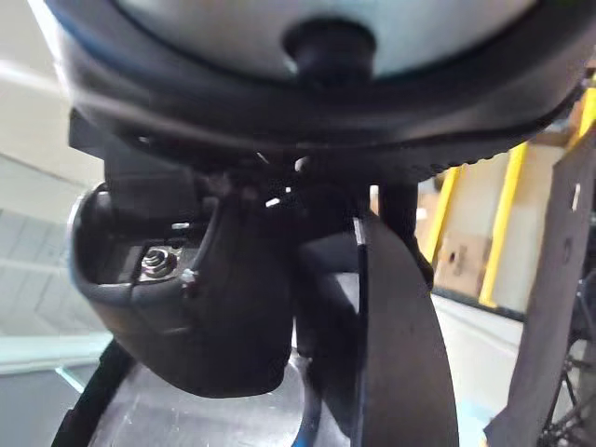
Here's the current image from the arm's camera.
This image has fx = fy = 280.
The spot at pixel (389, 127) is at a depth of 0.060 meters.
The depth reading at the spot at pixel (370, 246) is 0.073 meters.
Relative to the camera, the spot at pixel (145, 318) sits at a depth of 0.060 meters.
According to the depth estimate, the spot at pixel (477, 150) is 0.069 meters from the camera.
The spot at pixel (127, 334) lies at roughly 0.064 meters from the camera.
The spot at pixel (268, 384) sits 0.083 meters from the camera.
